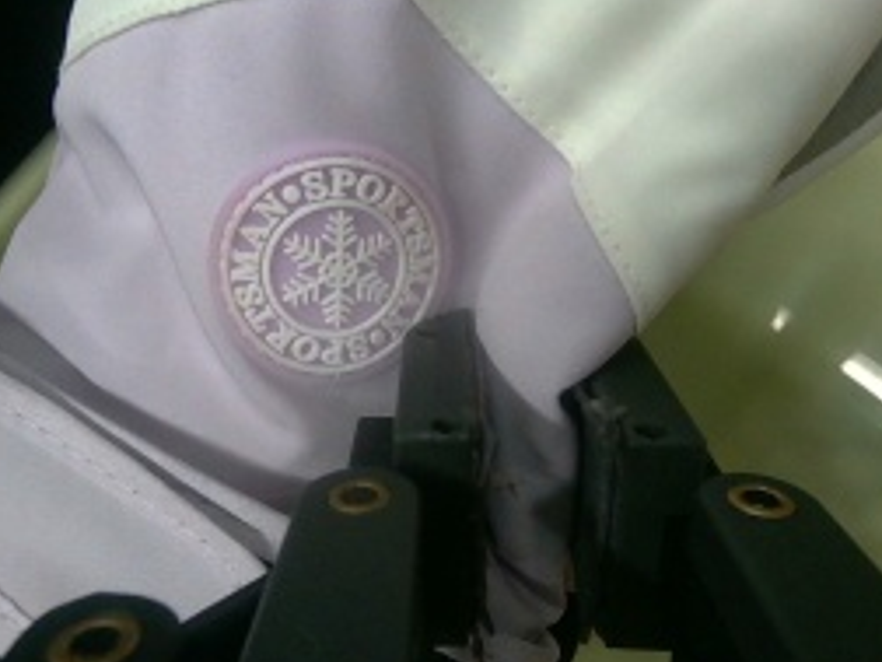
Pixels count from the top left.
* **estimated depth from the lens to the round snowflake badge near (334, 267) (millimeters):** 92
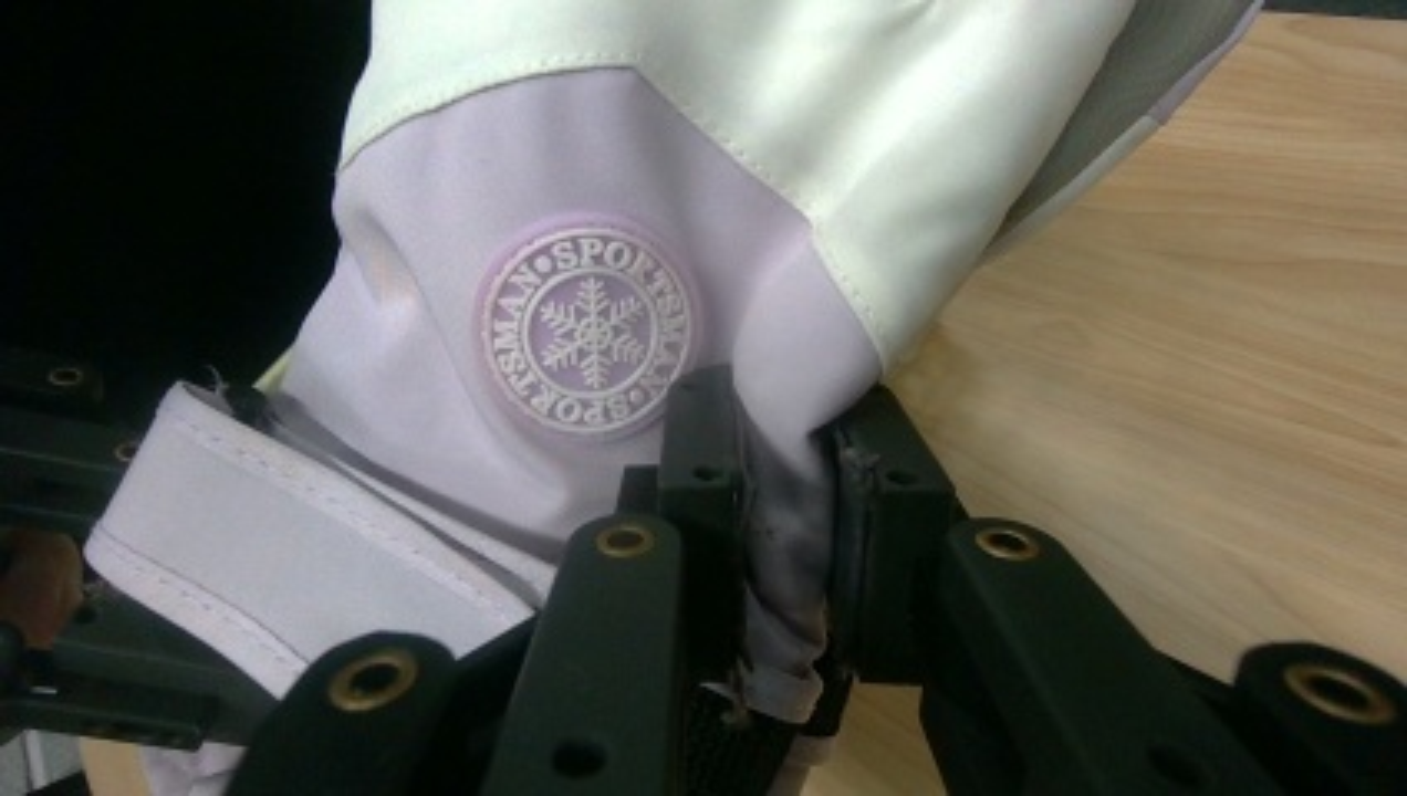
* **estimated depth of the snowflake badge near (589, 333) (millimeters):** 93
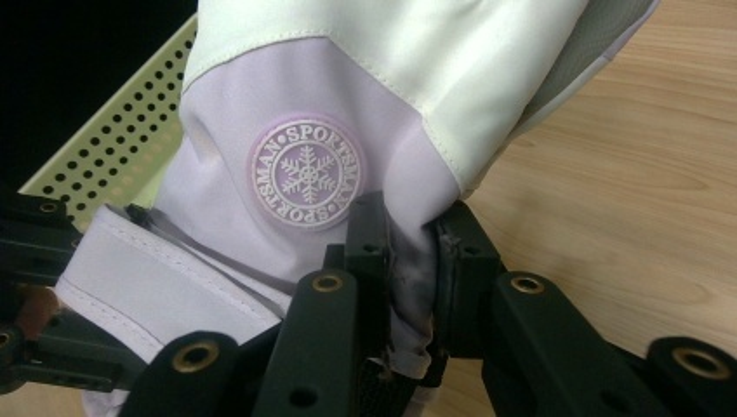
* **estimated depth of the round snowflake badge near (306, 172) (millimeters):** 92
